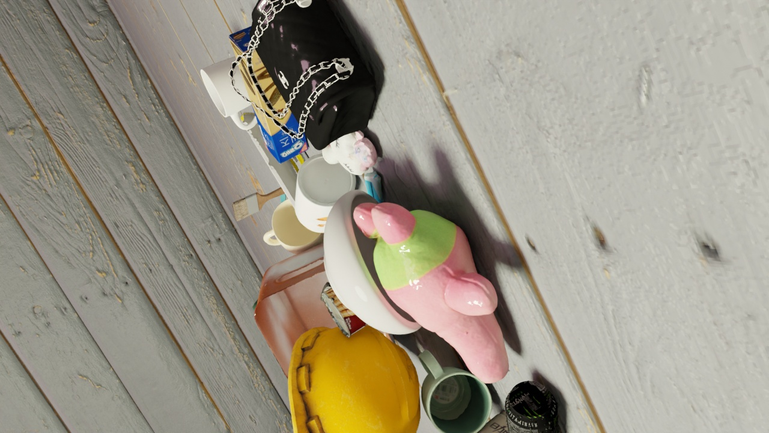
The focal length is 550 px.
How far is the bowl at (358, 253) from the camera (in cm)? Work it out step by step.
Edges: (346, 192), (398, 335)
True span ~ 17.7 cm
Span in pixels = sqrt((398 - 346)**2 + (335 - 192)**2) = 152 px
Depth = focal length * true span / span in pixels = 550 * 17.7 / 152 = 64.0 cm
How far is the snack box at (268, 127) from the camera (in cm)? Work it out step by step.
Edges: (231, 34), (294, 157)
True span ~ 20.5 cm
Span in pixels = sqrt((294 - 231)**2 + (157 - 34)**2) = 138 px
Depth = focal length * true span / span in pixels = 550 * 20.5 / 138 = 81.7 cm
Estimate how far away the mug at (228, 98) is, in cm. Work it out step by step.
Edges: (219, 61), (245, 130)
True span ~ 11.9 cm
Span in pixels = sqrt((245 - 219)**2 + (130 - 61)**2) = 74 px
Depth = focal length * true span / span in pixels = 550 * 11.9 / 74 = 88.4 cm
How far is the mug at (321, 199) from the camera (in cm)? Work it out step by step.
Edges: (341, 165), (300, 222)
True span ~ 10.0 cm
Span in pixels = sqrt((341 - 300)**2 + (222 - 165)**2) = 70 px
Depth = focal length * true span / span in pixels = 550 * 10.0 / 70 = 78.6 cm
